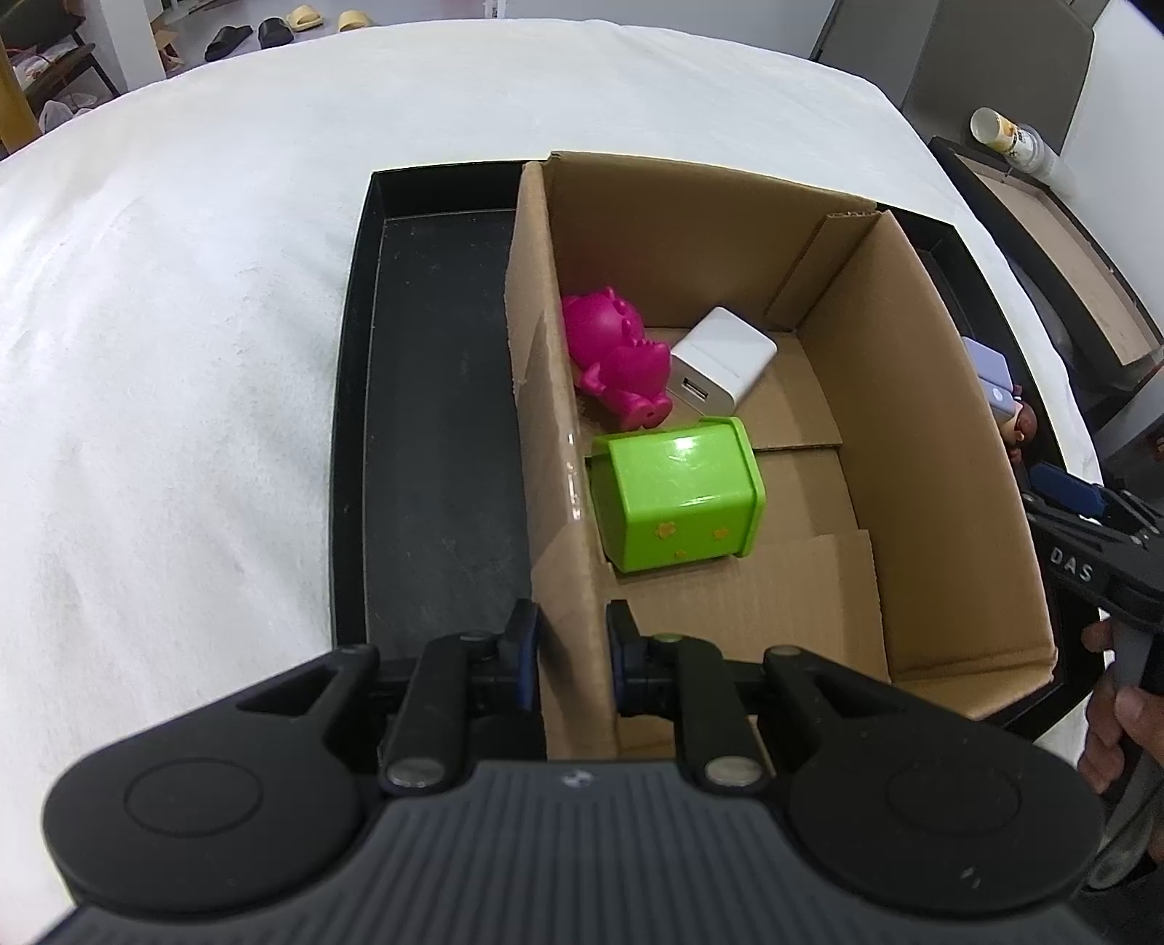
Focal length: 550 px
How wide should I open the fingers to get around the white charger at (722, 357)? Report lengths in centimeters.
I'd estimate 3.8 centimeters.
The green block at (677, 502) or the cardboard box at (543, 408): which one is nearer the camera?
The cardboard box.
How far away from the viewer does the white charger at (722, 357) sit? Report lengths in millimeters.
Depth: 228 millimeters.
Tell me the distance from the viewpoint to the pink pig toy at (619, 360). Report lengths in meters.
It's 0.201 meters away.
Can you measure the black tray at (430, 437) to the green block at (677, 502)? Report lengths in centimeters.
Roughly 11.1 centimeters in a straight line.
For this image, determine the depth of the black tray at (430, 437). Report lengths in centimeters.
22.7 centimeters.
